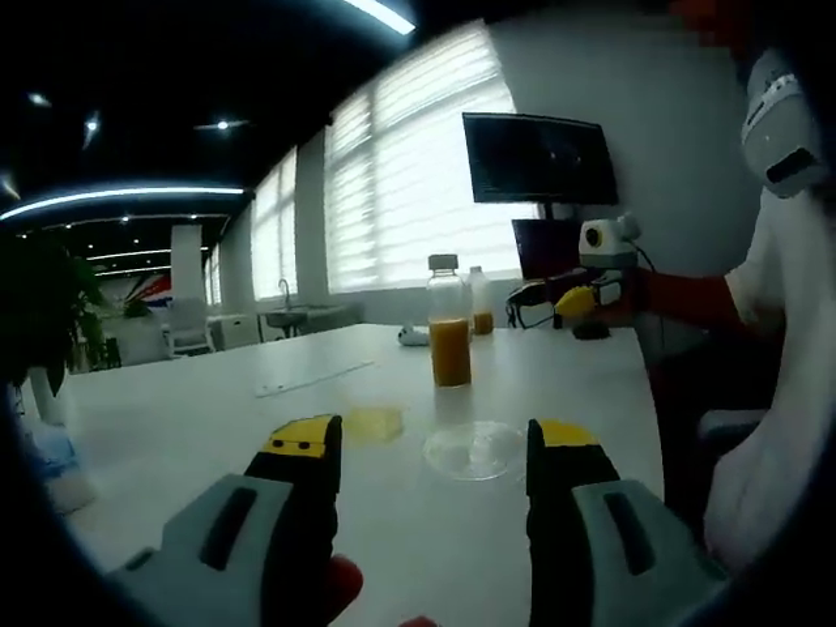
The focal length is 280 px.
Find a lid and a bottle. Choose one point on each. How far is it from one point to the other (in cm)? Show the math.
Lid: at (439, 261), depth ≈ 44.1 cm
Bottle: at (446, 288), depth ≈ 44.6 cm
Offset across the image ≈ 4.3 cm
Depth offset = 44.6 - 44.1 = 0.5 cm
Straight-line distance = sqrt(offset across the image^2 + depth offset^2) = sqrt(4.3^2 + 0.5^2) = 4.3 cm
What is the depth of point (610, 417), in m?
0.257
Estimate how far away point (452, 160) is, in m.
1.491
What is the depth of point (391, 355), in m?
0.692
